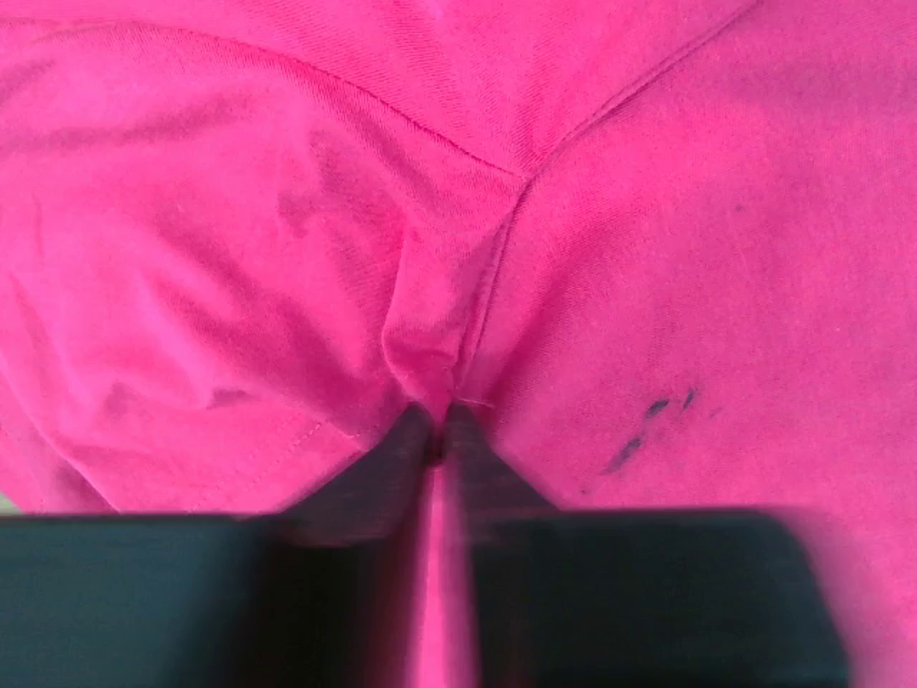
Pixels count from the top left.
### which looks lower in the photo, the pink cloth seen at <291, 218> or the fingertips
The fingertips

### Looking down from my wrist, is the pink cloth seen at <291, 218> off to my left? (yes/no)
Yes

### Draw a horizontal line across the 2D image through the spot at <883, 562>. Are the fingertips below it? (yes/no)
No

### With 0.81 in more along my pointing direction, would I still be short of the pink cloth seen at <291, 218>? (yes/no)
Yes

